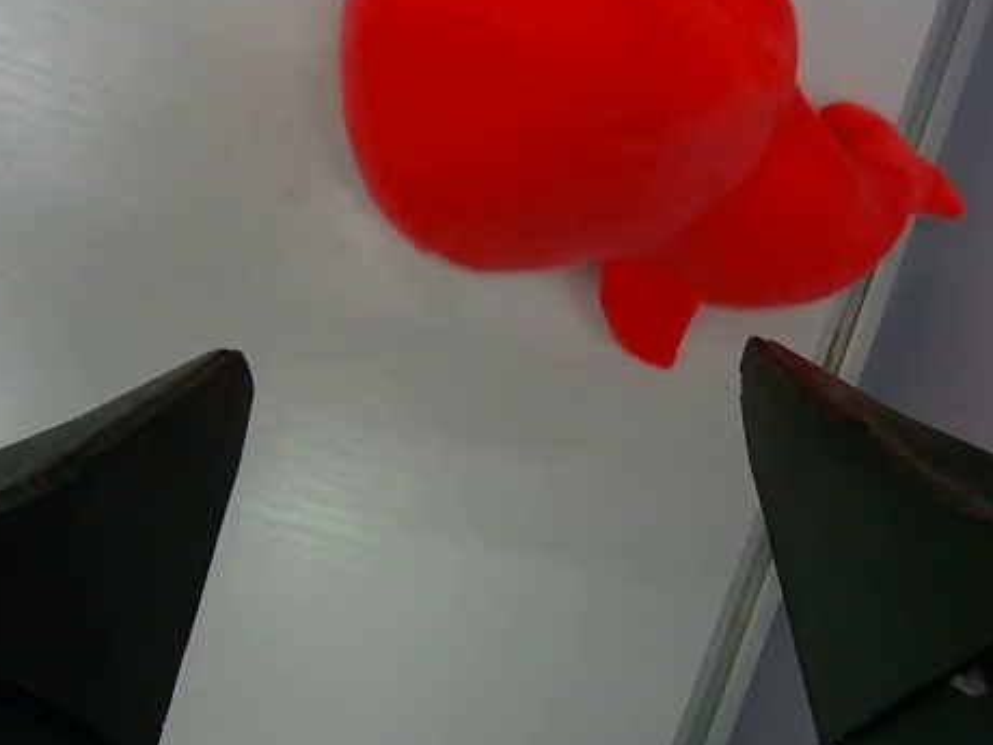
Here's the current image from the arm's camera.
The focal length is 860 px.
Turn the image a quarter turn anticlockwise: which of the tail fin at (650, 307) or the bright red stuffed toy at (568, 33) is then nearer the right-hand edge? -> the tail fin
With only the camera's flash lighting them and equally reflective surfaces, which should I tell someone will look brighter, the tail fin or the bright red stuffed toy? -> the bright red stuffed toy
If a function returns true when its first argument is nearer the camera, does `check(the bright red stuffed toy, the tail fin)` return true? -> yes
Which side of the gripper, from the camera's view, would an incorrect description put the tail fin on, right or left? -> left
